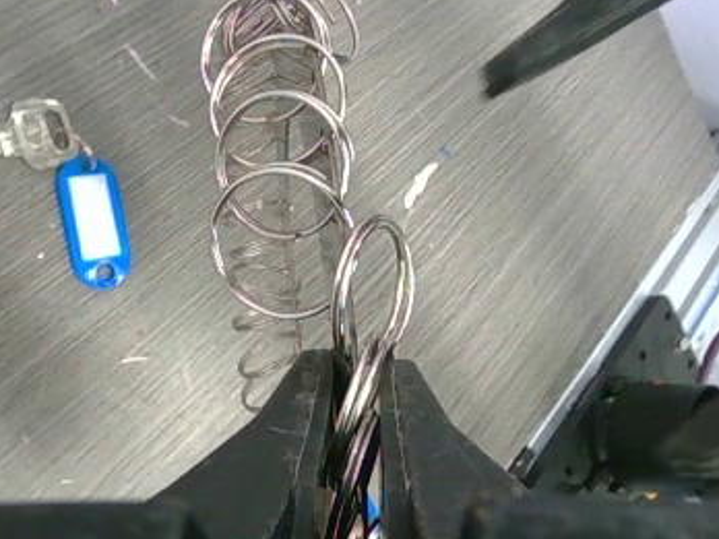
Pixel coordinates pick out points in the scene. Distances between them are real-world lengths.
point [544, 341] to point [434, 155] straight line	126 mm
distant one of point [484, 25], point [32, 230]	point [484, 25]
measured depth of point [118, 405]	296 mm
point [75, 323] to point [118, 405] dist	34 mm
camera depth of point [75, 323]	289 mm
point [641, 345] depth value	501 mm
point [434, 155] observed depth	413 mm
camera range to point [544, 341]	455 mm
